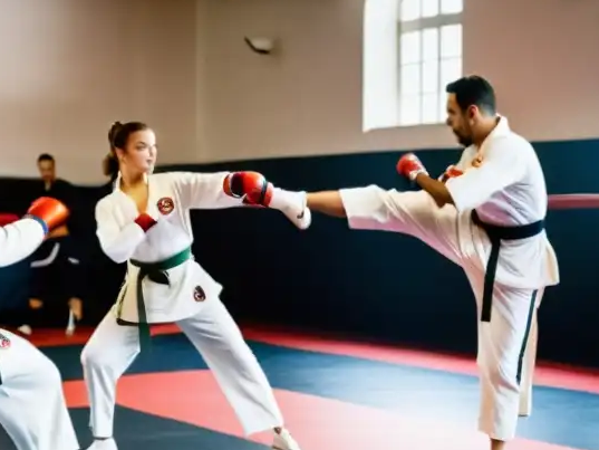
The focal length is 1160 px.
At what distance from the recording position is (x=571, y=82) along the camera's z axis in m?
8.03

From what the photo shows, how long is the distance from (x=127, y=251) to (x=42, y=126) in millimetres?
7381

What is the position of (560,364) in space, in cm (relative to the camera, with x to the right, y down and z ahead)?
(167, 89, 748)

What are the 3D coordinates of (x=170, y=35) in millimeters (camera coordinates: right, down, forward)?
(-1297, -1894, 11665)

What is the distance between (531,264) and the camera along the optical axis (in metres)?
3.82

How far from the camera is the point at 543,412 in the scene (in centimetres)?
551

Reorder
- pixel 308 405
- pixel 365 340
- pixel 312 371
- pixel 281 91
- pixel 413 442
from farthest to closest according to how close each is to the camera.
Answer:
pixel 281 91 → pixel 365 340 → pixel 312 371 → pixel 308 405 → pixel 413 442

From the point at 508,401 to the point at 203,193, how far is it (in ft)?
4.12

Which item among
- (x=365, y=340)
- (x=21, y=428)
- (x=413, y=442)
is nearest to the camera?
(x=21, y=428)

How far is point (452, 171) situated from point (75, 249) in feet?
21.6

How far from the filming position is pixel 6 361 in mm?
3409

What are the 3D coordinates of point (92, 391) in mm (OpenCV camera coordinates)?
(-769, 616, 4244)

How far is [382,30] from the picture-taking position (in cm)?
970

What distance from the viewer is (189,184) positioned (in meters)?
4.07

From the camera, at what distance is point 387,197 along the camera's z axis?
13.1 feet

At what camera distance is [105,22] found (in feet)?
37.0

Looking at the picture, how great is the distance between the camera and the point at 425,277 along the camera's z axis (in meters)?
8.61

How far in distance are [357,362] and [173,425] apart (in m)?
2.65

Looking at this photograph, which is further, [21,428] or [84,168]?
[84,168]

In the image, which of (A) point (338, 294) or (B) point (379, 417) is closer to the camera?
(B) point (379, 417)

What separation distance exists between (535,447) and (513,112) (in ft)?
13.7

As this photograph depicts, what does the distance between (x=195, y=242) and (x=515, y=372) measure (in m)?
7.10
